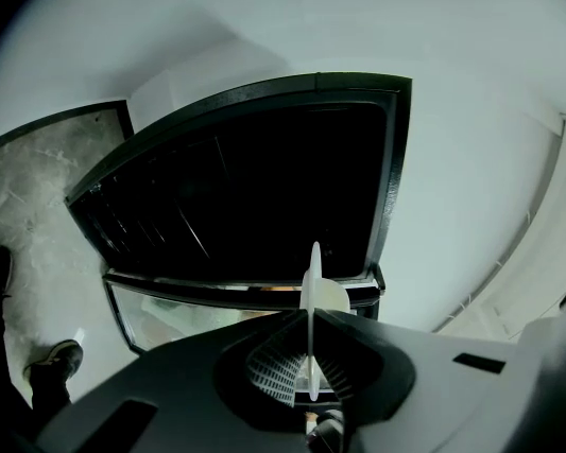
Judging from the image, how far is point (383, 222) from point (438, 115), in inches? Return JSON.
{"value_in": 28.3}
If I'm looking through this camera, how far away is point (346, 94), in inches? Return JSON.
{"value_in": 5.6}
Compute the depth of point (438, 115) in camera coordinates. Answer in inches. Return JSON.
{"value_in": 16.4}
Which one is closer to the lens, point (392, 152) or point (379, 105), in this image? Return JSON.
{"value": "point (379, 105)"}
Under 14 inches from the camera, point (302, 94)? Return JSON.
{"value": true}
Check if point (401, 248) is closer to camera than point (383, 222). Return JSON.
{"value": false}
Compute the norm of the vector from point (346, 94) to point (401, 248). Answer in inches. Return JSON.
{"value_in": 39.7}
